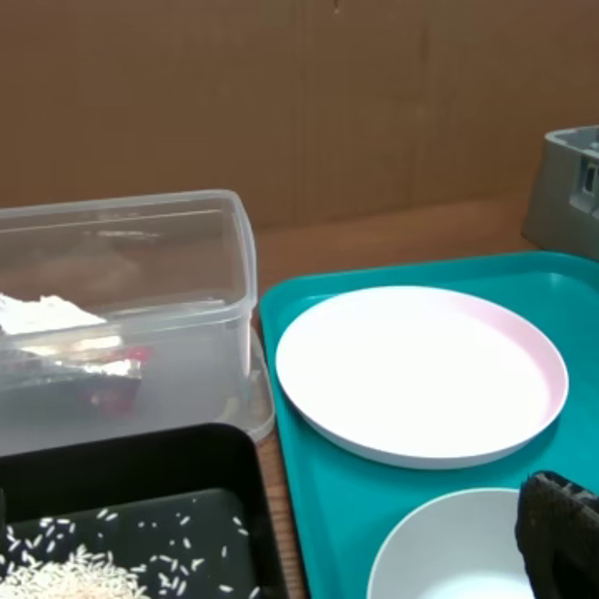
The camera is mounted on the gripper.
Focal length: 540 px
Would the gripper have to move left or right to meet the plate at (421, 375)?
=> Right.
Would the gripper still be short of the plate at (421, 375) after advancing 200 mm in the direction it points? Reply YES or NO.
=> YES.
